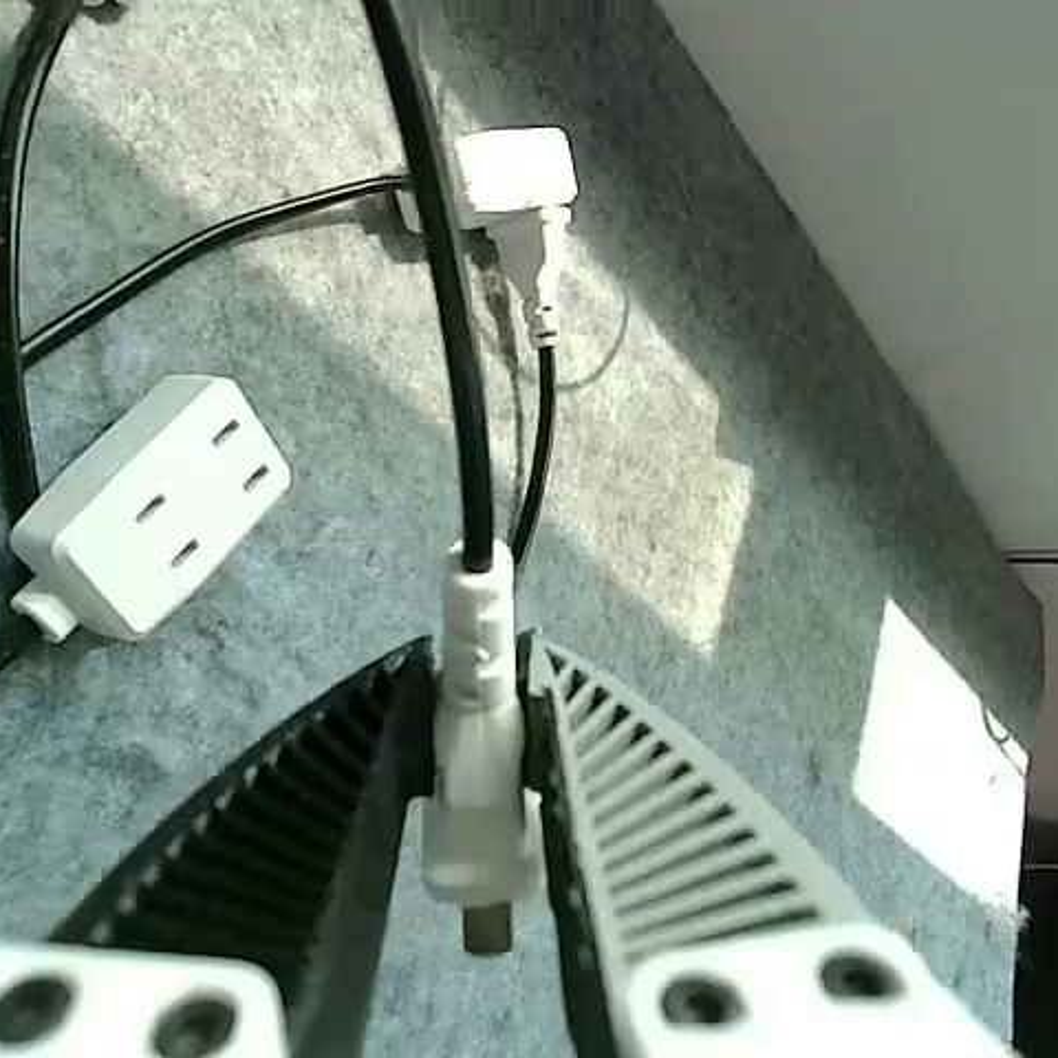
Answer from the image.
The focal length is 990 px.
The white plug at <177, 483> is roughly 3 centimeters across.
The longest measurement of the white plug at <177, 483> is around 6 centimeters.
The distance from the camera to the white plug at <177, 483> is 20 centimeters.
